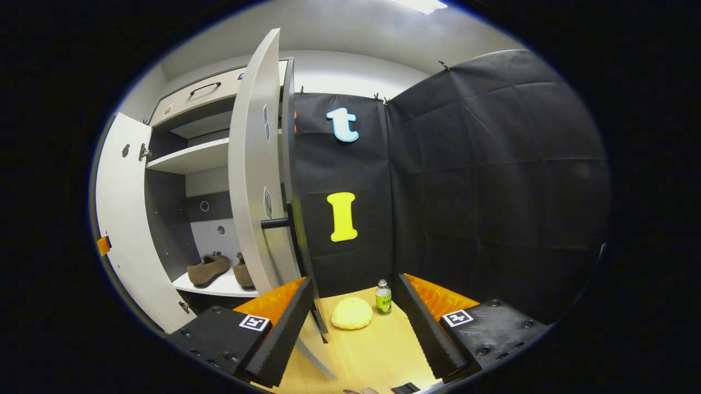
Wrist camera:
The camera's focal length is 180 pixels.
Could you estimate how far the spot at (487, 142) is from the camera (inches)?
about 19.3 in
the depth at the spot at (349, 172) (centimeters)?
about 100.1 cm
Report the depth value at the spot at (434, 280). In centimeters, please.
about 75.4 cm
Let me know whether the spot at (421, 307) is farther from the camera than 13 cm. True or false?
false
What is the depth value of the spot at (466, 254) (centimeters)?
about 60.9 cm
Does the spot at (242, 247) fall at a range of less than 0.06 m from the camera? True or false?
false
